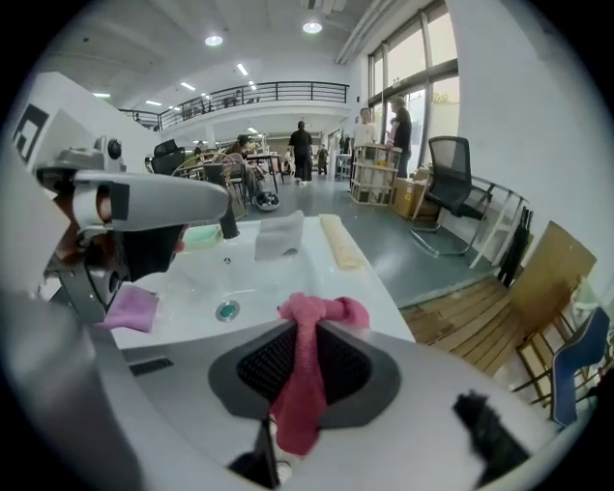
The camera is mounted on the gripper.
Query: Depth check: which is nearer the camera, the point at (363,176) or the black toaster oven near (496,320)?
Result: Can't see any black toaster oven
Query: Find a sink. Give the pixel, then the depth in centimeters.
Result: (196,281), 31.6 cm
